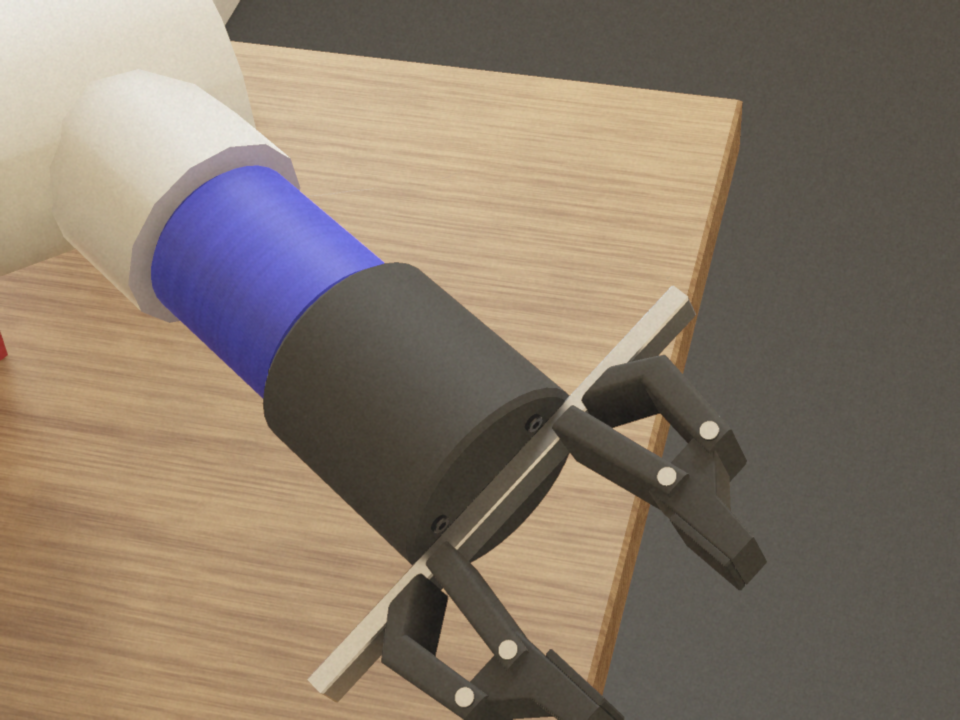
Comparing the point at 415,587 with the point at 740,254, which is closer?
the point at 415,587

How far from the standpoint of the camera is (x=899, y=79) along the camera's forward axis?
1.937 m

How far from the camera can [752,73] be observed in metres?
1.956

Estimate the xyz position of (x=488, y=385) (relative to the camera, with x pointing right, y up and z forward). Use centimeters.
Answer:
(0.2, -0.6, 44.7)

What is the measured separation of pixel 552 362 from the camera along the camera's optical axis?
68.3 cm

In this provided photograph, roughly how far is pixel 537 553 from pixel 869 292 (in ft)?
3.769

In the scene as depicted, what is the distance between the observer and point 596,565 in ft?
2.014

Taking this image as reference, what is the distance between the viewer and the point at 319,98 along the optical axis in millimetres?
805

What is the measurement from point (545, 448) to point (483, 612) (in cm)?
4.6

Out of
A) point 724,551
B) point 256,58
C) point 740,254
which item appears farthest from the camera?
point 740,254

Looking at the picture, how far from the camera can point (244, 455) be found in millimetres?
657

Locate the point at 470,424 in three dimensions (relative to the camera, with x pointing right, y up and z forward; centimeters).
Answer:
(-0.2, -1.5, 44.0)

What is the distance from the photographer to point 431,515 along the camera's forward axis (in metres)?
0.448

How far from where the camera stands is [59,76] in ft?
1.680

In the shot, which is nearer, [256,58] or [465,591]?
[465,591]

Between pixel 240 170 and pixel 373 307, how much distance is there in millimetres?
67

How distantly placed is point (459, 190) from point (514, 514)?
11.69 inches

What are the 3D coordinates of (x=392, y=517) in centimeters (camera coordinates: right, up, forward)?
(-2.1, -3.9, 45.0)

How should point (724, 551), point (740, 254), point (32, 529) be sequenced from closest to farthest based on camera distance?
point (724, 551) → point (32, 529) → point (740, 254)

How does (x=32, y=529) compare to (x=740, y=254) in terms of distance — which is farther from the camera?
(x=740, y=254)

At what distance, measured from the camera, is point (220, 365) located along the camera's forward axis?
2.263 feet

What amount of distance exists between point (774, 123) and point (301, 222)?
146.2 centimetres

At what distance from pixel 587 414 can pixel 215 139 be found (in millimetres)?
133
